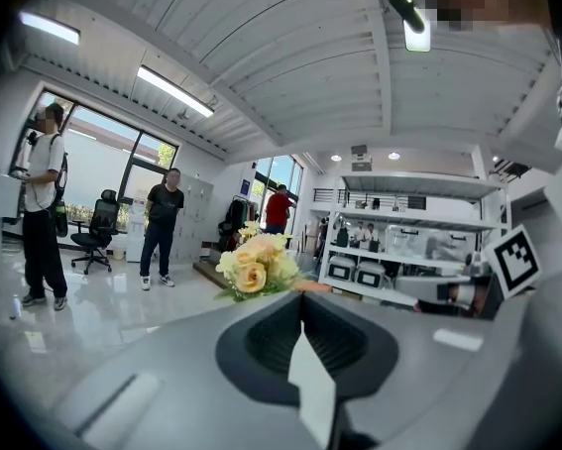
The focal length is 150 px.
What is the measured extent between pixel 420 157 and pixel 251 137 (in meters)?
6.635

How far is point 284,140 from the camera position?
8.719 feet

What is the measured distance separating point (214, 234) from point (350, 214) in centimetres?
340.2

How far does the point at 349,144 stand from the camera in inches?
80.62

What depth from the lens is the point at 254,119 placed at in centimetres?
206.3

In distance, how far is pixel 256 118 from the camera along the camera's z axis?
2.080m

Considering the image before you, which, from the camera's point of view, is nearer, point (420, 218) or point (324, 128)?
point (420, 218)

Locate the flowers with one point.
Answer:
[255, 266]

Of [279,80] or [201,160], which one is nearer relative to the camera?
[279,80]

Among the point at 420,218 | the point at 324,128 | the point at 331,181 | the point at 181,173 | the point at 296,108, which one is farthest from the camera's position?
the point at 331,181

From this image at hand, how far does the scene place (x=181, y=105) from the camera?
196.8 centimetres

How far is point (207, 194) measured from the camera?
10.287 feet

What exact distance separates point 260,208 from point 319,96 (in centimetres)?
399.7

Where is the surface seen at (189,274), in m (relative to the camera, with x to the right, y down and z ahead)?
(-1.684, 0.906, 2.528)

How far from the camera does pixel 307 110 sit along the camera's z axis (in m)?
1.835

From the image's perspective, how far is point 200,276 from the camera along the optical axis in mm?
2573

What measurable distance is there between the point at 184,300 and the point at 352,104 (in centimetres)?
339.0

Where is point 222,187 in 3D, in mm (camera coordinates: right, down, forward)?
(-1575, -979, 3850)
